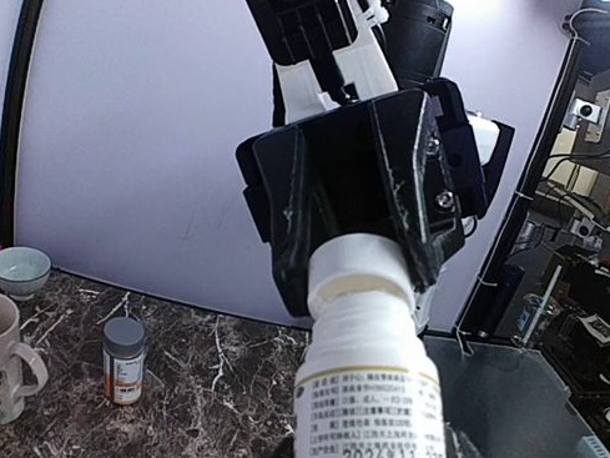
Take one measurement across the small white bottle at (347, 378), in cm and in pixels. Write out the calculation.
True size: about 3.0 cm
Edges: (296, 378), (438, 378)
Apparent size = 438 - 296 = 142 px
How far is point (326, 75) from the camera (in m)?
0.168
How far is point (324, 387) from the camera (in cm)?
7.9
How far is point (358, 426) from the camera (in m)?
0.072
